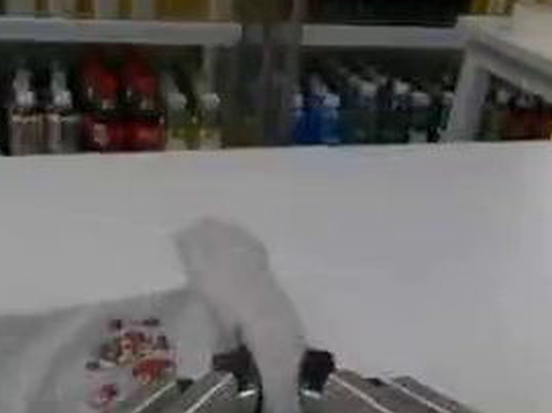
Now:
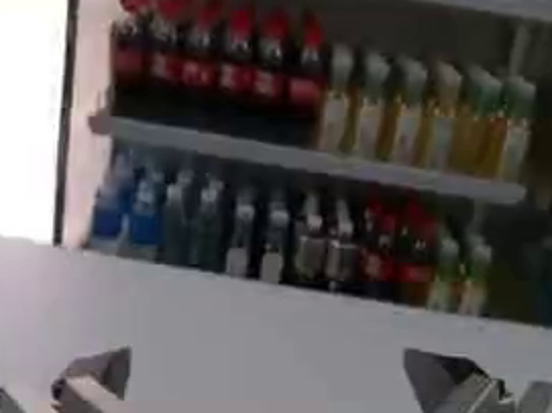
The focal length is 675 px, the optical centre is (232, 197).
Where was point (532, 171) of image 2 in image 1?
[243, 7]
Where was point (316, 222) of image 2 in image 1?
[28, 99]
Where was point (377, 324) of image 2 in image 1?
[24, 187]
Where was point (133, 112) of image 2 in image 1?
out of view
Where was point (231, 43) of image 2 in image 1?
out of view
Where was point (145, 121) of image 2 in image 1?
out of view
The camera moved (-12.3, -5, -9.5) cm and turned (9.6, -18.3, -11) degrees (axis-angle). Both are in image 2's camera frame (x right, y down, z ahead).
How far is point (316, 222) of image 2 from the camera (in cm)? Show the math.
Match in image 1: (28, 99)
Lens distortion: small
Without the rotation = (28, 99) rotated by (-9.6, 18.3, 11) degrees = (260, 200)
Disparity in x = 260 - 316 = -56 px
Pixels from centre = 260 - 232 = 28 px
Depth = (focal length * move right - pixels from centre * move ahead) / disparity = (675 * (-12.3) - 28 * (-9.5)) / (-56) = (-8302.5 - (-266)) / (-56) = -8036.5 / (-56) = 143.5 cm
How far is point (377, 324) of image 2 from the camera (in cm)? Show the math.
Match in image 1: (24, 187)
Lens distortion: small
Without the rotation = (24, 187) rotated by (-9.6, 18.3, 11) degrees = (239, 281)
Disparity in x = 239 - 377 = -138 px
Pixels from centre = 239 - 232 = 7 px
Depth = (focal length * move right - pixels from centre * move ahead) / disparity = (675 * (-12.3) - 7 * (-9.5)) / (-138) = (-8302.5 - (-66.5)) / (-138) = -8236 / (-138) = 59.7 cm
